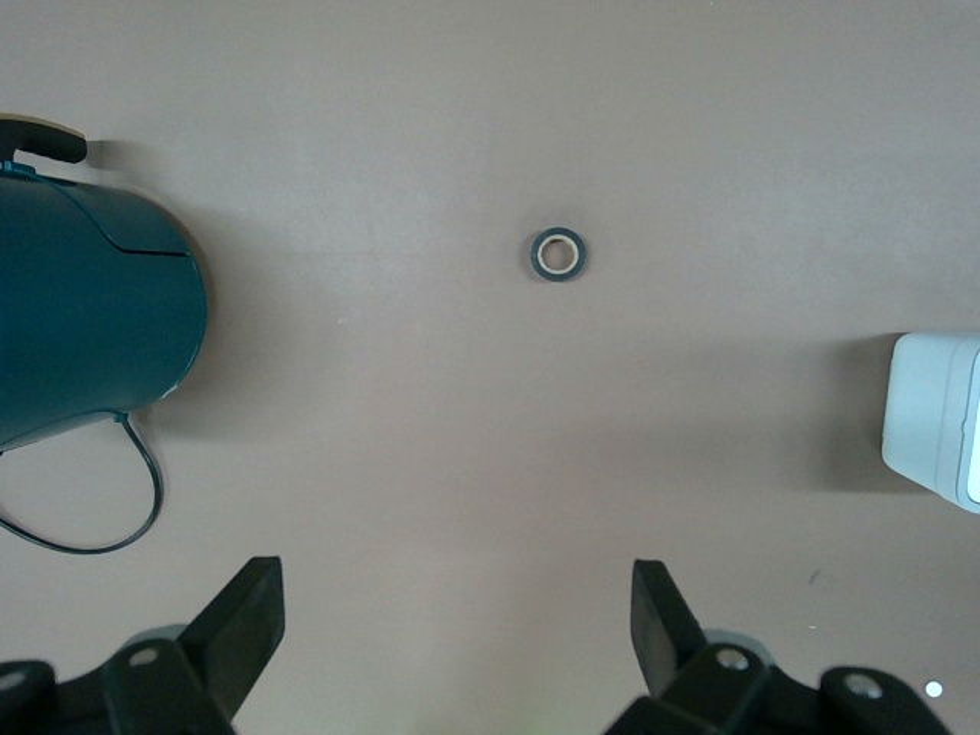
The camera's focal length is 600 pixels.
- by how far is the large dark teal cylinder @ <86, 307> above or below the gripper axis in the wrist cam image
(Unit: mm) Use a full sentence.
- The TCP, moving up or down in the tool frame to center on the large dark teal cylinder @ <86, 307>, needs to go 88 mm up.
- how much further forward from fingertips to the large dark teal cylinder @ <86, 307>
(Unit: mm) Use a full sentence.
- Projected onto the approach axis, the distance from the fingertips to the large dark teal cylinder @ <86, 307> comes to 288 mm.
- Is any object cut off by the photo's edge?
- Yes, several are.
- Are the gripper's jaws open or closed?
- The gripper's jaws are open.
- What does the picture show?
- A plain light surface with a small ring like a tape roll in the middle, a dark teal container with a black handle at the left, a pale blue-white object at the right, and black gripper jaws at the bottom.
